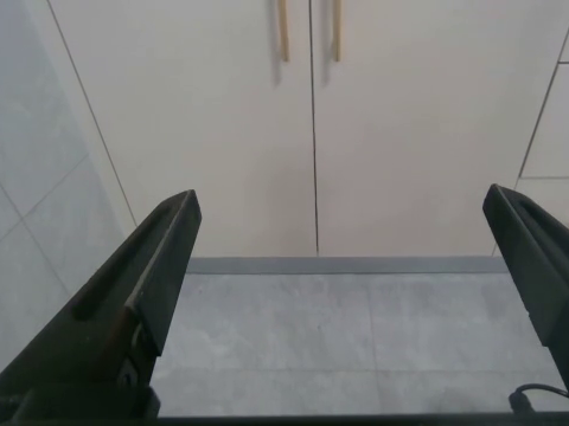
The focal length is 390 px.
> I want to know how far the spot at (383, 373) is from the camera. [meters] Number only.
0.777
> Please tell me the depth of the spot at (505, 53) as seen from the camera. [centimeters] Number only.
59.3
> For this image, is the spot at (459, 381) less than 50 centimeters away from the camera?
nope
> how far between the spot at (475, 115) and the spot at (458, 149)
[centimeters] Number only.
7.2
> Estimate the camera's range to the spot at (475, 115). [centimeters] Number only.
66.2
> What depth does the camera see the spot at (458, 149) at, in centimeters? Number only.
70.8
